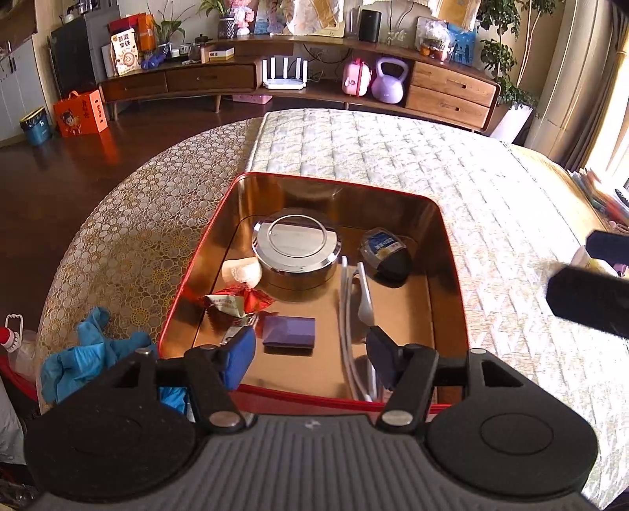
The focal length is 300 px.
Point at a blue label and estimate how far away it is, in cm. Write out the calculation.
Position in the image: (387, 252)
Edges: (378, 232), (391, 254)
Span in pixels = √((391 - 378)² + (254 - 232)²) = 26 px
True span ≈ 2.4 cm
Distance from the camera = focal length · true span / span in pixels = 300 · 2.4 / 26 = 27.7 cm
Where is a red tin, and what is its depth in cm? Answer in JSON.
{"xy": [440, 262], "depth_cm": 22.3}
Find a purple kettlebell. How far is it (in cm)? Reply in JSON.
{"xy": [387, 81], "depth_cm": 133.5}
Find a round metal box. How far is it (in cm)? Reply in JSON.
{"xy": [297, 246], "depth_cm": 24.0}
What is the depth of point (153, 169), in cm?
37.0
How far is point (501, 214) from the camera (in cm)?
34.8
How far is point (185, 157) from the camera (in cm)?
39.1
